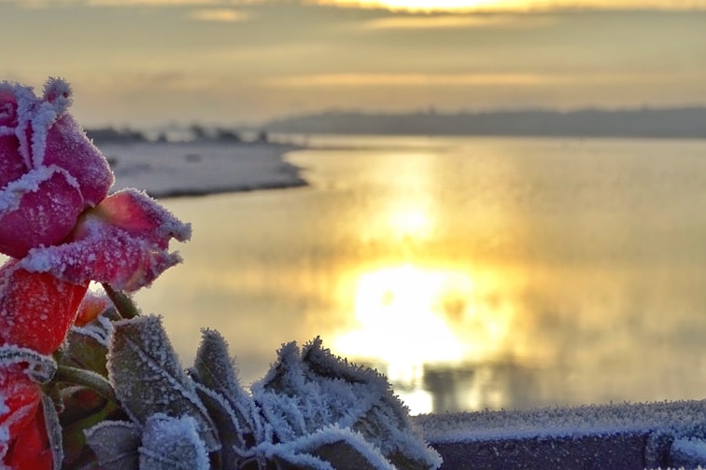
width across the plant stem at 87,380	4 millimeters
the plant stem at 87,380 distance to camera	416 millimeters
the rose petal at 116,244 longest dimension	44 millimeters
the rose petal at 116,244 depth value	387 millimeters
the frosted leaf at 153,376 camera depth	415 millimeters
